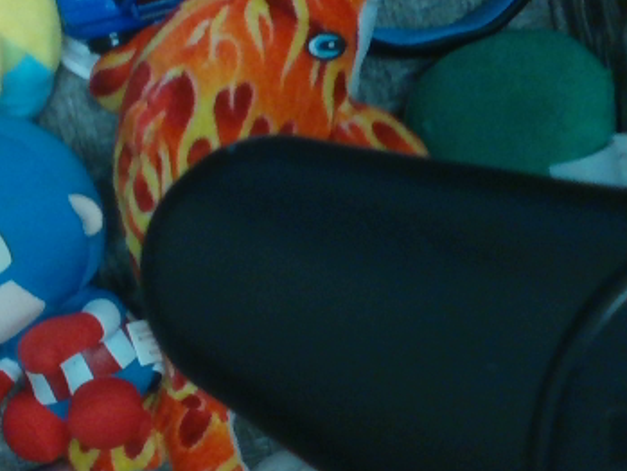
- Find the depth of the orange plush at 236,112. (Unit: inches) Round it.
= 16
- depth of the point at 117,168
(Unit: inches) Round it.
= 17
- Distance from camera to the point at 220,423: does it exceed 8.2 inches? Write 1 for yes and 0 for no.
= 1
- For this image, determine the depth of the point at 225,90. (Unit: inches) Round it.
= 16
- depth from camera for the point at 212,94
(Unit: inches) Round it.
= 16
- Say how far the orange plush at 236,112 is from the point at 220,423. (Unit: inches) Round it.
= 5
- The point at 212,94 to the point at 178,426, how far (inches)? Round it.
= 5
